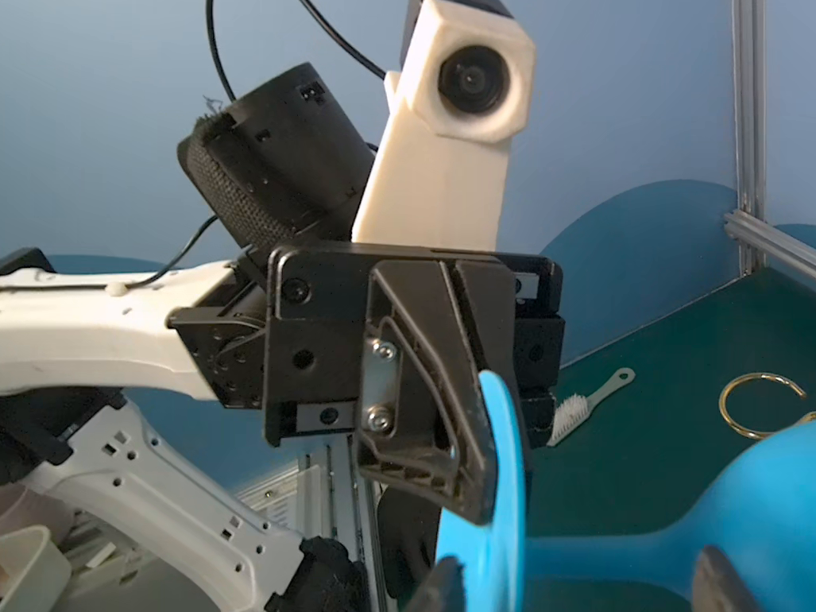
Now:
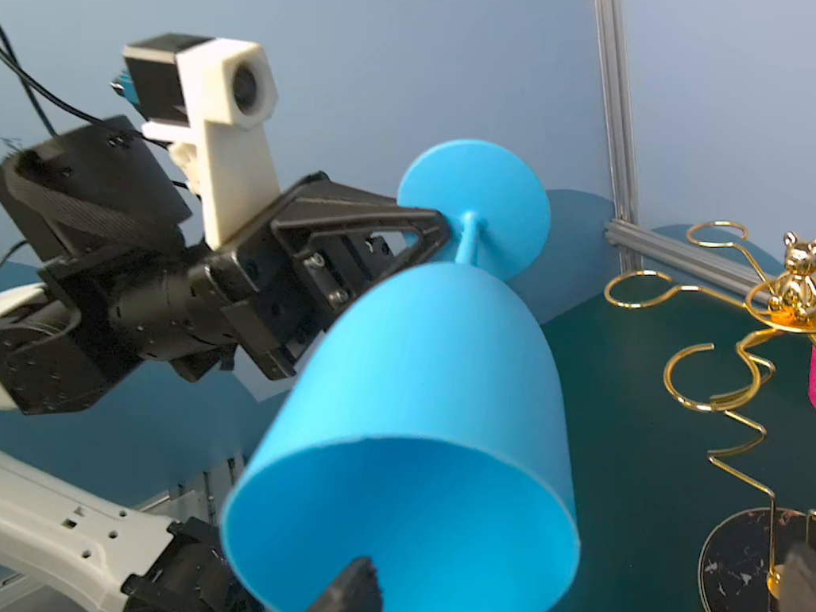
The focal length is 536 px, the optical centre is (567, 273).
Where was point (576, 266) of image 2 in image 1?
[689, 265]
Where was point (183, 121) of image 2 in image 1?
moved
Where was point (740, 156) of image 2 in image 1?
out of view
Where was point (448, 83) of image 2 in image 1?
[559, 72]
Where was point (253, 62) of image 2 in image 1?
moved
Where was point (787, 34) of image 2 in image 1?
out of view
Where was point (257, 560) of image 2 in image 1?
moved
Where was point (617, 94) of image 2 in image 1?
[750, 71]
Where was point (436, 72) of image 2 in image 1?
[547, 60]
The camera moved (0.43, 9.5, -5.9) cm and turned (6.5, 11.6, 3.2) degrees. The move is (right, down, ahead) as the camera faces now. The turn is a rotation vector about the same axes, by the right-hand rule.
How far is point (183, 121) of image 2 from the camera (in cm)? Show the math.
Same point in image 1: it moved, so can't triangulate
Depth ≈ 23.9 cm
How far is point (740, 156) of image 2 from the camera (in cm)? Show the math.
Same point in image 1: out of view, so can't triangulate
Depth ≈ 80.3 cm
